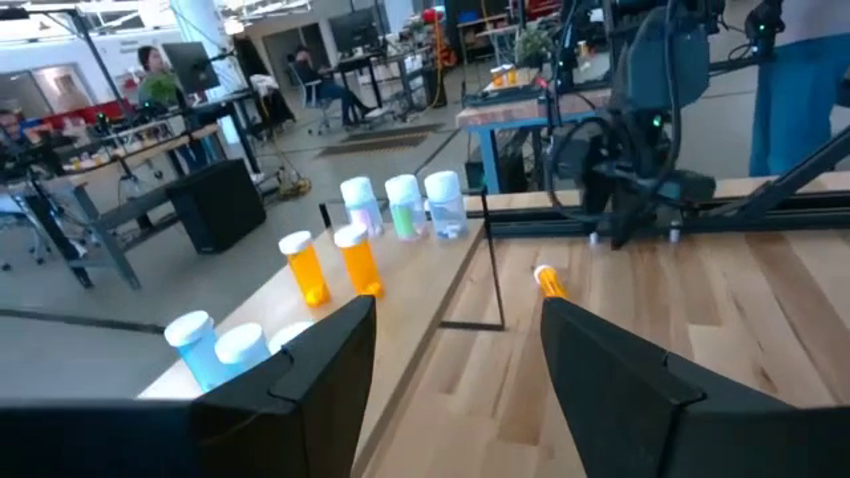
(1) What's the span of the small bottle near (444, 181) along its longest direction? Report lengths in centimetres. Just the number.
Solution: 6.7
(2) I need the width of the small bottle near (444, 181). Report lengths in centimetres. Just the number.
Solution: 3.4
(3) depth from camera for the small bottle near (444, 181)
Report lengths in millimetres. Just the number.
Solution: 415
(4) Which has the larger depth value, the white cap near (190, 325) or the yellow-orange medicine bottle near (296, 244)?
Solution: yellow-orange medicine bottle
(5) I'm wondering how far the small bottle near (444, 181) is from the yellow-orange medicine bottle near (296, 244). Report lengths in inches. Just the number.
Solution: 6.0
